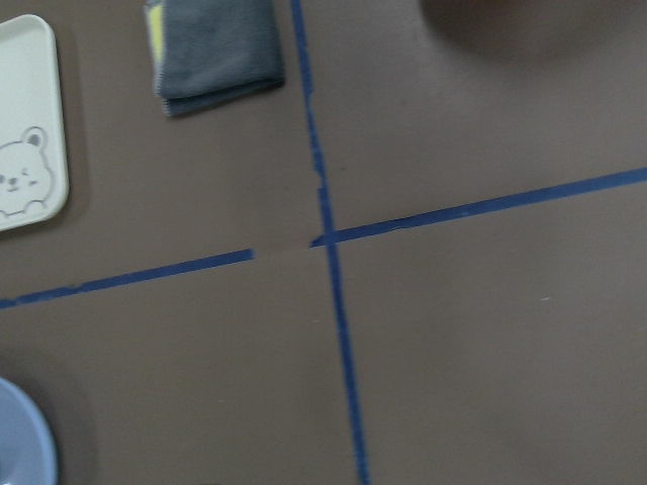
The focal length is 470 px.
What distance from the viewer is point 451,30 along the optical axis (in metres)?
0.39

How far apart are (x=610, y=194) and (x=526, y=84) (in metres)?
0.11

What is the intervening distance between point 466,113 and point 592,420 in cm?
25.8

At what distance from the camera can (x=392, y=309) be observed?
15.24 inches

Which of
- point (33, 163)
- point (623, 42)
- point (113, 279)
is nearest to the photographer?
point (623, 42)

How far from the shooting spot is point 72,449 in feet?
1.43

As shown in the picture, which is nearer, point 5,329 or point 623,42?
point 623,42

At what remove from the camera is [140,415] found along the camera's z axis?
0.43 m

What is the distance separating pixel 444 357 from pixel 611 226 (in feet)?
0.53

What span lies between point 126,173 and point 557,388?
0.42 meters

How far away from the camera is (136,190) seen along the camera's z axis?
44.3 cm

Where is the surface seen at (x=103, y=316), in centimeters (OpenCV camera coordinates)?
(-20.8, 7.2, 44.1)

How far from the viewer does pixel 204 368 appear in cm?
41.8

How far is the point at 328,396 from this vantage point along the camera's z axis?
1.286 feet

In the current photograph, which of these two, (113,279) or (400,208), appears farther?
(113,279)

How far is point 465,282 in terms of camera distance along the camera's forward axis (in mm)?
378

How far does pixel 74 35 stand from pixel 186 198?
0.715ft

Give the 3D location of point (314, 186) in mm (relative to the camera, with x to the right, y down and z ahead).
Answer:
(-9, -48, 407)

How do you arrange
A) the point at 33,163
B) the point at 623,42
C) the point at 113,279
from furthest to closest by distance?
the point at 33,163 > the point at 113,279 > the point at 623,42

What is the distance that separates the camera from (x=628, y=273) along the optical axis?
35.3 cm

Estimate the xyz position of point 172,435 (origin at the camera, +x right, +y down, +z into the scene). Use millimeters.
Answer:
(-137, 175, 419)

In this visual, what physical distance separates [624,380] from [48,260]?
514 mm

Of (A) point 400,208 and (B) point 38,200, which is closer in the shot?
(A) point 400,208
